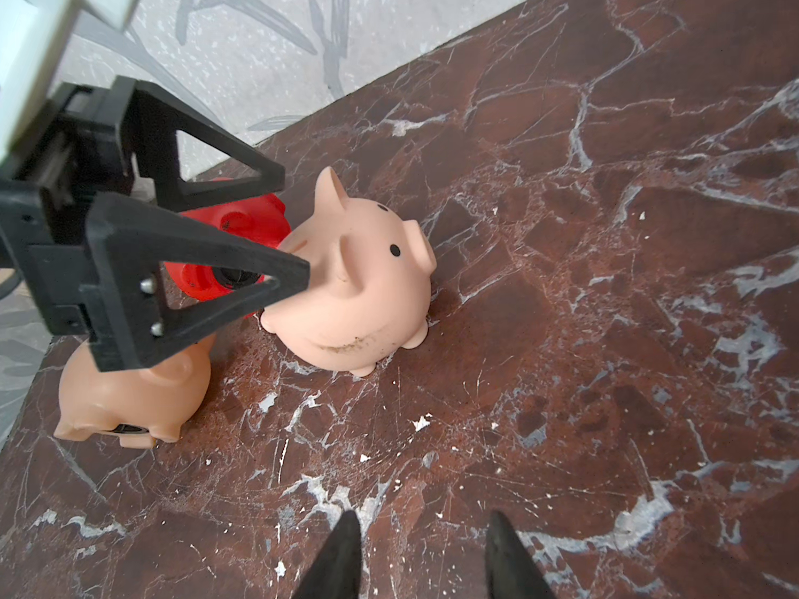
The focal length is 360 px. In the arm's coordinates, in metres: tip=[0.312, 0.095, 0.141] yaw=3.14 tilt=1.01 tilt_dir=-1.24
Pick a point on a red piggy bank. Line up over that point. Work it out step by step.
Red piggy bank: pixel (256, 219)
Going straight down, the gripper lands at: (531, 521)
Offset right in the picture ≈ -0.196 m
Offset up in the picture ≈ 0.222 m
Picture right, in the arm's axes = (cos(yaw), sin(yaw)) = (cos(3.14), sin(3.14)) = (-1.000, 0.002)
Picture up, in the arm's axes = (-sin(yaw), cos(yaw)) = (-0.002, -1.000)
Move = offset right × picture right + offset up × picture up = -0.196 × (-1.000, 0.002) + 0.222 × (-0.002, -1.000) = (0.196, -0.222) m
Goal = tip + move = (0.312, 0.095) + (0.196, -0.222) = (0.508, -0.127) m
Length of the move = √(0.196² + (-0.222)²) = 0.296 m
Lined up before moving (within 0.02 m)? 0.296 ≥ 0.02, so no
